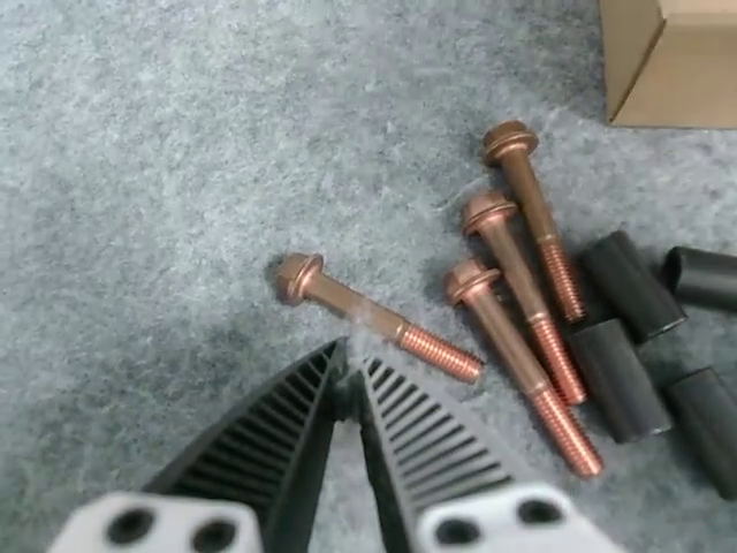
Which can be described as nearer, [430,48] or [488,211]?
[488,211]

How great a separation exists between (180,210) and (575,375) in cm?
15.1

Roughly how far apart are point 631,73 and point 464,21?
0.255ft

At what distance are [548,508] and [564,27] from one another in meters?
0.198

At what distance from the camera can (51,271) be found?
0.195m

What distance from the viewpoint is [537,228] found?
174mm

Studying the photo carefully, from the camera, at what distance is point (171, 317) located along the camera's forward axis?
0.184m

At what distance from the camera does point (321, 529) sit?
155mm

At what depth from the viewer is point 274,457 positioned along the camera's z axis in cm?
9.3

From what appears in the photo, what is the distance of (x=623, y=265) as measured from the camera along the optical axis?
0.527ft

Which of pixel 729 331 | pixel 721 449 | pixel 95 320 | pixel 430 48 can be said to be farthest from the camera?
pixel 430 48

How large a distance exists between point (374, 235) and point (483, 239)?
3.8 centimetres

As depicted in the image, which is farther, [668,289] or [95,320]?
[95,320]

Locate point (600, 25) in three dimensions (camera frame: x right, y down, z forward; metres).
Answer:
(0.094, -0.101, 0.211)

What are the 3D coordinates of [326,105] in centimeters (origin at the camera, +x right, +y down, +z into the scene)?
(-1.7, -6.9, 21.0)

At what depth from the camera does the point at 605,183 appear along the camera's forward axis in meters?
0.186

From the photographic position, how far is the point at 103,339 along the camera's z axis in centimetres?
18.3

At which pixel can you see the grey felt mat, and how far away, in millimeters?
[149, 172], 207 millimeters
